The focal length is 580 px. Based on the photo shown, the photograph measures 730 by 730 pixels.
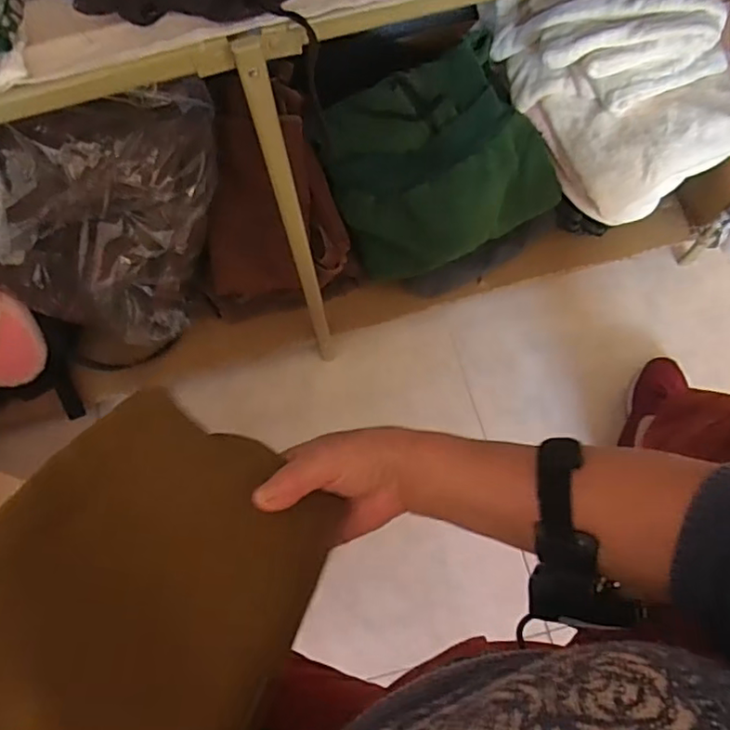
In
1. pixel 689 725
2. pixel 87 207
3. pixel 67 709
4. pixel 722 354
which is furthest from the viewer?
pixel 722 354

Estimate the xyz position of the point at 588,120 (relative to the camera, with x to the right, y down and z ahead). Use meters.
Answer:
(0.312, -0.342, 0.819)

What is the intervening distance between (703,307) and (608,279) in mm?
166

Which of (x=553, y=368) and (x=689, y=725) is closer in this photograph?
(x=689, y=725)

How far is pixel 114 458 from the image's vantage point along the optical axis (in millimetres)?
359

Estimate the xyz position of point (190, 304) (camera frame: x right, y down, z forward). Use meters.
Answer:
(-0.259, -0.090, 0.868)

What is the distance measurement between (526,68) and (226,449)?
2.464 feet

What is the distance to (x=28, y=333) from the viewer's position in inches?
31.58

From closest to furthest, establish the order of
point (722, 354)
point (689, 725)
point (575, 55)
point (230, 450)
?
point (689, 725)
point (230, 450)
point (575, 55)
point (722, 354)

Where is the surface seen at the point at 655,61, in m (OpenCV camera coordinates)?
(0.381, -0.398, 0.772)

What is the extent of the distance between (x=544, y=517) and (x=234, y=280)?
0.58 m

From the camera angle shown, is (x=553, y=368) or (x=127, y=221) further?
(x=553, y=368)

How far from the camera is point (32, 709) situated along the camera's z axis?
27.7 centimetres

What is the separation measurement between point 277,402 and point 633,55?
70.5 centimetres

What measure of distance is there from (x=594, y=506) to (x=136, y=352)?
26.32 inches

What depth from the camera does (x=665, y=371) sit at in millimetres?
889

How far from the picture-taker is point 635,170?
2.528 ft

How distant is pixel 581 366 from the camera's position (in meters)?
0.93

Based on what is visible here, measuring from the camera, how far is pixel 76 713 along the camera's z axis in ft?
0.94

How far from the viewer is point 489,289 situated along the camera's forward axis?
926mm

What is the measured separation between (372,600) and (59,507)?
0.59 m

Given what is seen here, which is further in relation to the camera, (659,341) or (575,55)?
(659,341)

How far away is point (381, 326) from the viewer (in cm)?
93.8
